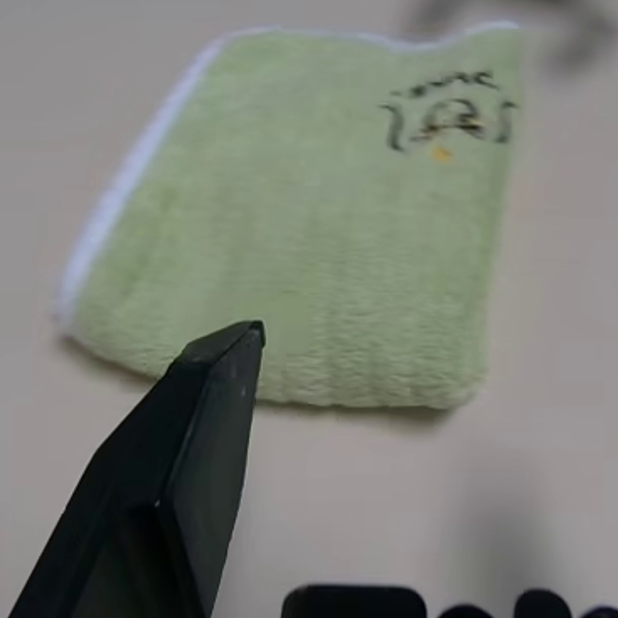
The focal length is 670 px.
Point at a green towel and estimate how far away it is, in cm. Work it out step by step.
Position in the image: (312, 187)
Endpoints: (119, 176), (498, 226)
Size in the image = √((498 - 119)² + (226 - 176)²) = 382 px
True size ≈ 14.3 cm
Depth = focal length · true size / size in the image = 670 · 14.3 / 382 = 25.1 cm
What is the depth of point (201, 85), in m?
0.284
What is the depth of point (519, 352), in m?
0.228
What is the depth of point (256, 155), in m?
0.259
